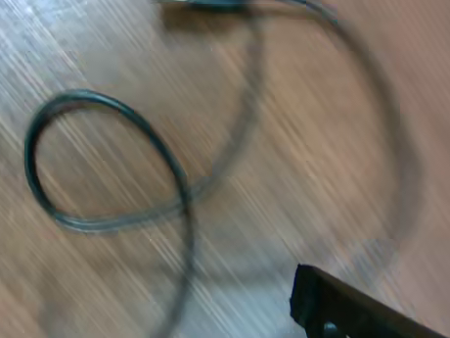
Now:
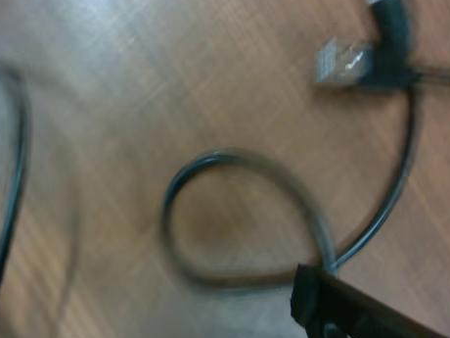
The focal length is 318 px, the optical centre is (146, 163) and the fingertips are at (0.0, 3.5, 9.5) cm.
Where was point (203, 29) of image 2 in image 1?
out of view
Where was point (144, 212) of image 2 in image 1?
[7, 166]
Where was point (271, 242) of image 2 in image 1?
[132, 180]
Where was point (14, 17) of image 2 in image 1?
out of view
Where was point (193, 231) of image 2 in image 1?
[57, 176]
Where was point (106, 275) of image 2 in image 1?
out of view
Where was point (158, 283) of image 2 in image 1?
[29, 228]
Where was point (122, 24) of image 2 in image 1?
out of view
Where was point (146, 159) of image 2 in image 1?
[0, 116]
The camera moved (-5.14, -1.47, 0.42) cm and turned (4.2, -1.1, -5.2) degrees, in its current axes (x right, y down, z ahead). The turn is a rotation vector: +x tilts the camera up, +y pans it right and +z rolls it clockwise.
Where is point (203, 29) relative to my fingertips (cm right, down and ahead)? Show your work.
Match in image 1: out of view, so can't triangulate
Depth: about 11.6 cm
Right of the camera = (x - centre x) * depth / focal length = (203 - 146) * 11.6 / 318 = 2.1 cm
Down from the camera = (y - centre y) * depth / focal length = (29 - 163) * 11.6 / 318 = -4.9 cm
From the fingertips = (right, down, depth) - fingertips = (2.1, -4.9, 11.6) - (0.0, 3.5, 9.5) = (2.1, -8.4, 2.1) cm
Between the fingers? no
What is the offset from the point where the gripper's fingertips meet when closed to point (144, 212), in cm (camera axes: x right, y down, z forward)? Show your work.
Match in image 1: (7, 166)
Lens distortion: small
Without the rotation = (7, 166) rotated by (-4.2, 1.1, 5.2) degrees = (13, 177)
Disparity in x = 13 - 144 = -131 px
Pixels from centre = 13 - 146 = -133 px
Depth = (focal length * move right - pixels from centre * move ahead) / disparity = (318 * (-5.14) - (-133) * 0.42) / (-131) = (-1634.52 - (-55.86)) / (-131) = -1578.66 / (-131) = 12.1 cm
Right of the camera = (x - centre x) * depth / focal length = (144 - 146) * 12.1 / 318 = -0.1 cm
Down from the camera = (y - centre y) * depth / focal length = (212 - 163) * 12.1 / 318 = 1.9 cm
From the fingertips = (right, down, depth) - fingertips = (-0.1, 1.9, 12.1) - (0.0, 3.5, 9.5) = (-0.1, -1.6, 2.6) cm
Between the fingers? no
